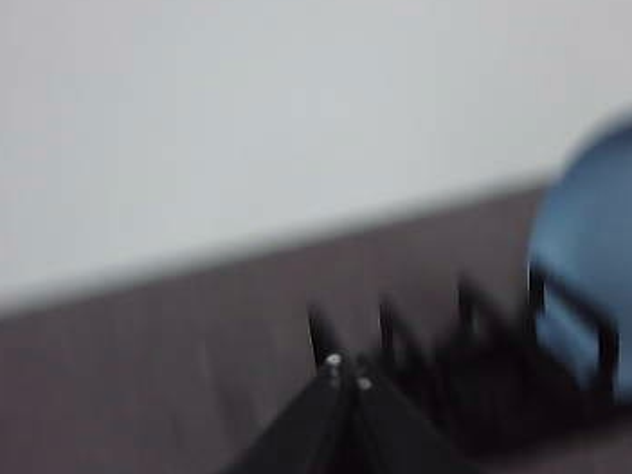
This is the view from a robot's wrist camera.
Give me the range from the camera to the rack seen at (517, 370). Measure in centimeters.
60 centimeters
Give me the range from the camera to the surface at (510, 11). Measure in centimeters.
85 centimeters
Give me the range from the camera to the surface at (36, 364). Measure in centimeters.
72 centimeters
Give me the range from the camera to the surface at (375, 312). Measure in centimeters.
72 centimeters
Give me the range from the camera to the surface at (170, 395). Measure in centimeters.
66 centimeters
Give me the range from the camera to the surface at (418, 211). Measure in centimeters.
89 centimeters
